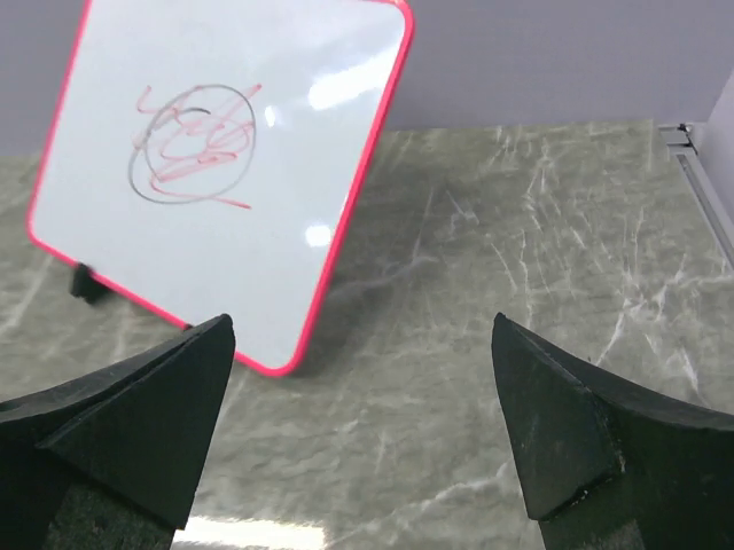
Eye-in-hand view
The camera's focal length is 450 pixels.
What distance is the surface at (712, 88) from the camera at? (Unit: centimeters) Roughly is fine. 46 cm
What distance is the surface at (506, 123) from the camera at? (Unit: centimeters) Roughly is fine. 51 cm
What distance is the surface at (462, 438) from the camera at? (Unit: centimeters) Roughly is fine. 30 cm
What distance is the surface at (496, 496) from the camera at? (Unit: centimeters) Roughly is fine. 28 cm
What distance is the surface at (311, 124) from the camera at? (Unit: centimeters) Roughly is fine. 32 cm
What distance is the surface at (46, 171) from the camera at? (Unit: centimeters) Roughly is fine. 44 cm
